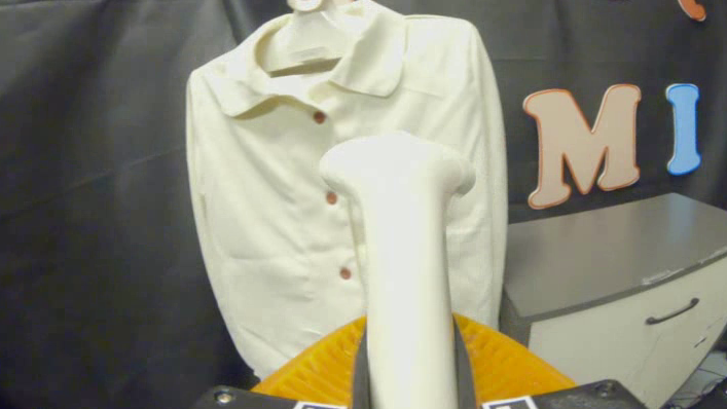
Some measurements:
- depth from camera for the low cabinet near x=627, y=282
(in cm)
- Roughly 34.1 cm
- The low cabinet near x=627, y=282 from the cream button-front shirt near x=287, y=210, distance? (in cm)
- Roughly 46.3 cm
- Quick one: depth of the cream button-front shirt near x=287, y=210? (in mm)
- Roughly 410 mm
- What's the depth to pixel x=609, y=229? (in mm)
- Roughly 505 mm
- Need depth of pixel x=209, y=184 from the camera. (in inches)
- Roughly 16.6 in
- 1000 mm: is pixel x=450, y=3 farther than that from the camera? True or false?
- False
